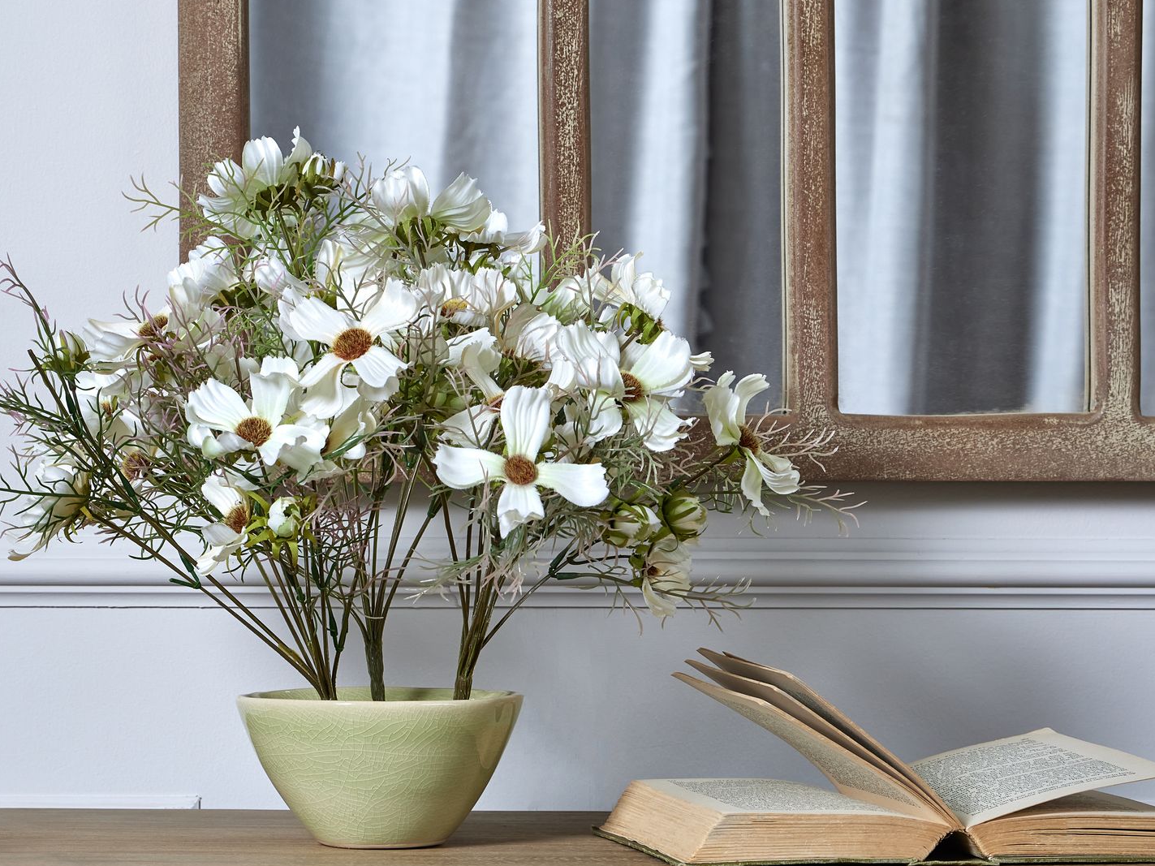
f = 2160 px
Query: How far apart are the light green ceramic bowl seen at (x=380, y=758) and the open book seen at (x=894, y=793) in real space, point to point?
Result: around 9.5 inches
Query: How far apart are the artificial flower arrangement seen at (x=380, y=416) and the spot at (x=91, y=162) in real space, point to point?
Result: around 14.9 inches
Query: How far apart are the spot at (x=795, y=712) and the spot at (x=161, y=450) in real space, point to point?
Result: around 12.6 inches
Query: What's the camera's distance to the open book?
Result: around 39.8 inches
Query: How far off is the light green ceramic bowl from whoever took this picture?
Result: around 39.5 inches
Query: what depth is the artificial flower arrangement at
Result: around 38.1 inches
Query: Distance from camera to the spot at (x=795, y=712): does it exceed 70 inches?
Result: nope
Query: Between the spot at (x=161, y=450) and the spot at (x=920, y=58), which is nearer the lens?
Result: the spot at (x=161, y=450)
